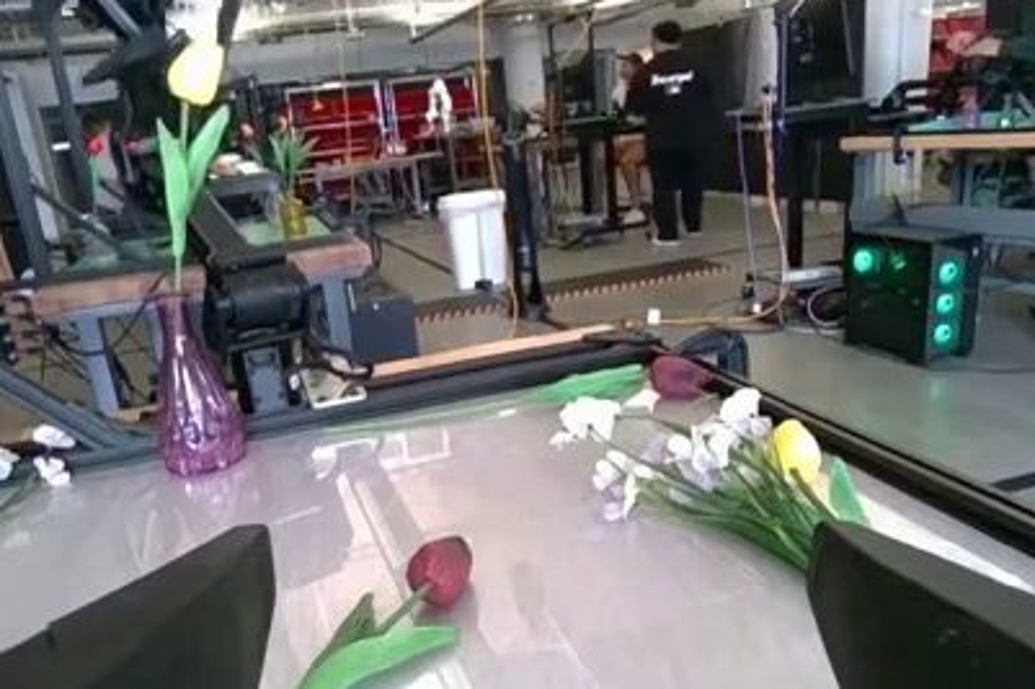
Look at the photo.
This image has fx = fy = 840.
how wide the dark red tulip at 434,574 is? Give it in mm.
Around 35 mm, I'd say.
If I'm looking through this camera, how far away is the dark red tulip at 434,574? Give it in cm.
Approximately 44 cm.
